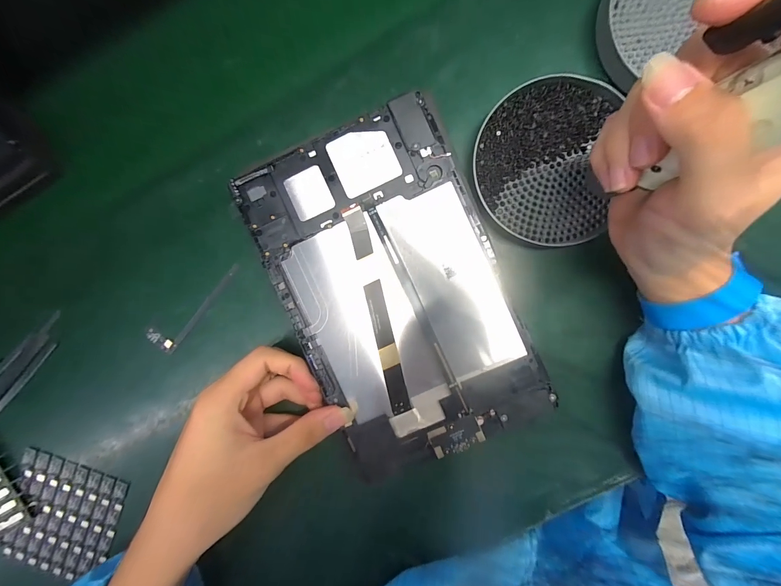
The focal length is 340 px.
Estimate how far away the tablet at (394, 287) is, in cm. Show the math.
Opposite edges: (326, 132), (466, 449)
True span ≈ 25.0 cm
Span in the image = √((466 − 326)² + (449 − 132)²) = 347 px
Depth = focal length × true span / span in the image = 340 × 25.0 / 347 = 24.5 cm
